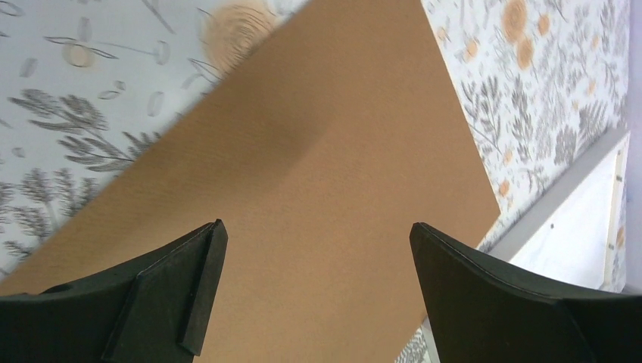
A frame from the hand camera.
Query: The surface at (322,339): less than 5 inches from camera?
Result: nope
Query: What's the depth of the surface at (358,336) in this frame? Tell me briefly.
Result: Its depth is about 11.4 inches.
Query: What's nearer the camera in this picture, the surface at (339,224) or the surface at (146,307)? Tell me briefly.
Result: That's the surface at (146,307).
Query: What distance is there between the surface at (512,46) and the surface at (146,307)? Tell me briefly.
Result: Straight line: 14.2 inches.
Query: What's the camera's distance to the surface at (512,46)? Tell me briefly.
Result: The surface at (512,46) sits about 12.2 inches away.
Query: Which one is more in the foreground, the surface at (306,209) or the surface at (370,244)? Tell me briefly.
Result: The surface at (306,209).
